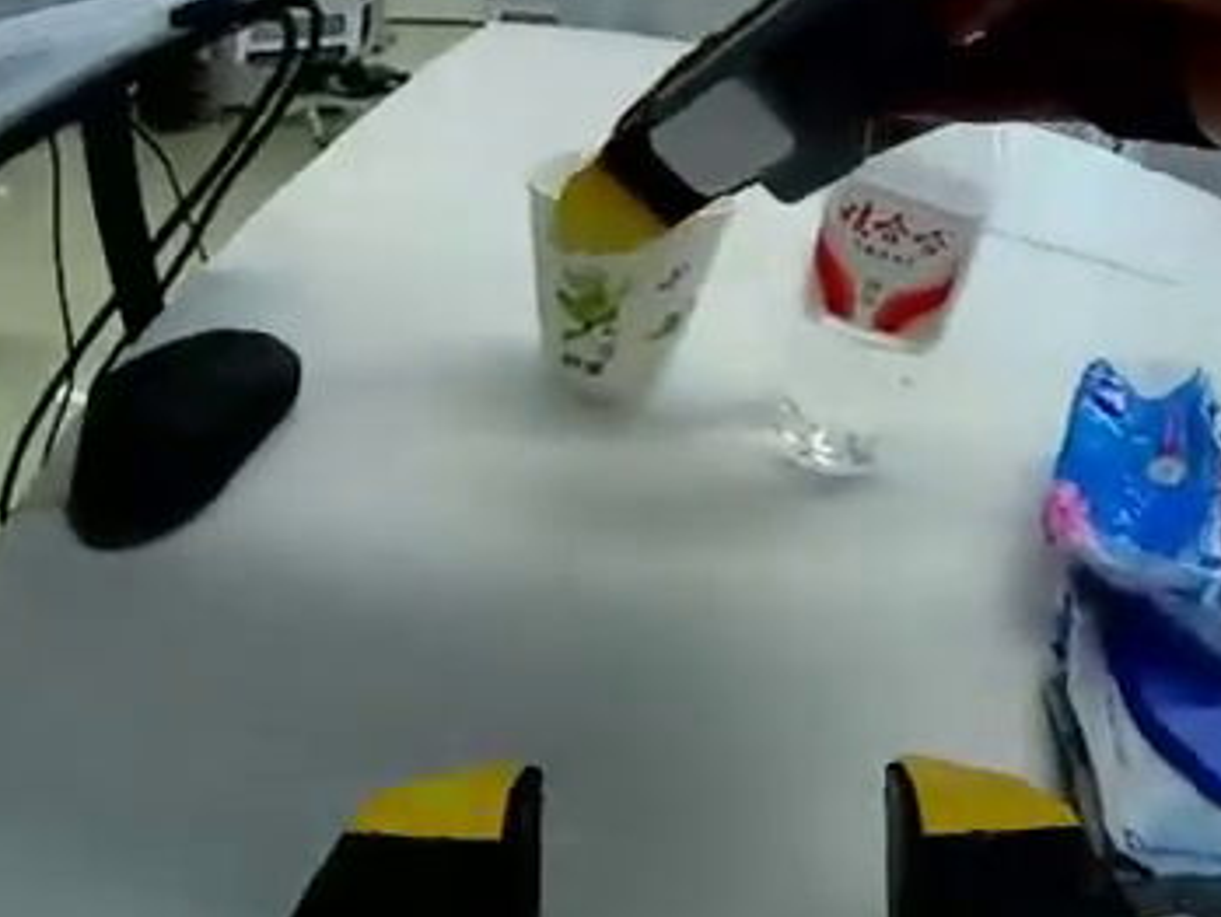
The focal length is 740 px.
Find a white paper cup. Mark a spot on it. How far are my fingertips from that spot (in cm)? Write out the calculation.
Where the fingertips would meet: at (700, 730), depth ≈ 12.4 cm
White paper cup: at (610, 309), depth ≈ 24.8 cm
Ahead = object depth − fingertip depth = 24.8 − 12.4 = 12.4 cm
Right of the fingertips ≈ -3.3 cm
Down from the fingertips ≈ -9.7 cm
Distance = √(ahead² + right² + down²) = √(12.4² + (-3.3)² + (-9.7)²) = 16.1 cm
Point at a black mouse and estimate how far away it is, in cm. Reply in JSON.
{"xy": [183, 414], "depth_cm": 19.5}
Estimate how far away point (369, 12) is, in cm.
232.2
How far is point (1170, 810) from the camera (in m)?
0.17
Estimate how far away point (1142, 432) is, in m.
0.28
